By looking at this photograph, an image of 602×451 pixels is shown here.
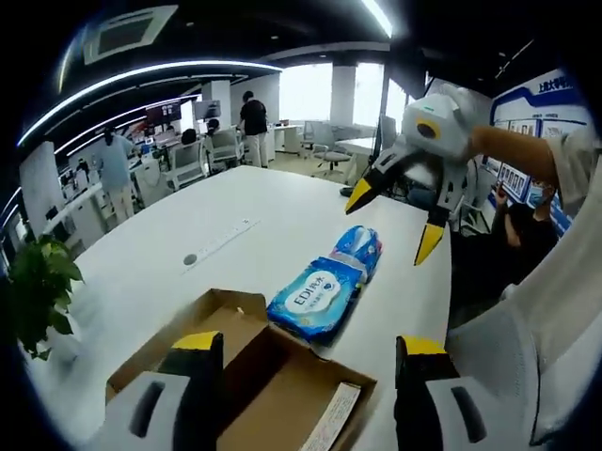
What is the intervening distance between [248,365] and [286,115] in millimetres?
5282

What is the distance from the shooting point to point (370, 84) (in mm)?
3074

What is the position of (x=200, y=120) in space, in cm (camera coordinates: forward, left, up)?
(247.3, 184.0, 209.7)

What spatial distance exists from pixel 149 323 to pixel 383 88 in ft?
4.10

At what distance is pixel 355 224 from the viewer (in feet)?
1.95

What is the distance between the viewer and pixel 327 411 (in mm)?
165

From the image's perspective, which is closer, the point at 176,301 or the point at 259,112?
the point at 176,301

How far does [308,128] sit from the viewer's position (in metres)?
3.71

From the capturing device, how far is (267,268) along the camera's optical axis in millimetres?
437

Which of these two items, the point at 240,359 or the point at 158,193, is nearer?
the point at 240,359

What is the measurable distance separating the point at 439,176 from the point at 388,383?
300mm

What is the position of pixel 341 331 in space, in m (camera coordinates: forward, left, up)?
(0.318, -0.055, -0.149)

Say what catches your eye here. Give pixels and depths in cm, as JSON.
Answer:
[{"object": "box", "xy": [282, 395], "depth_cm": 22.4}, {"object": "tissue pack", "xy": [358, 253], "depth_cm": 40.9}, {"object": "wipe pack", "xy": [316, 300], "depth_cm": 31.9}]

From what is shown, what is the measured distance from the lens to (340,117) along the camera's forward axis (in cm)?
375.7

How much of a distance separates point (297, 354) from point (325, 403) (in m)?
0.09

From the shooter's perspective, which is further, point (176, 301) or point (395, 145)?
point (176, 301)

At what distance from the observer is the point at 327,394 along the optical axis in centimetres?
22.6

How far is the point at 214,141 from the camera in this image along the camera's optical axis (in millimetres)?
2475
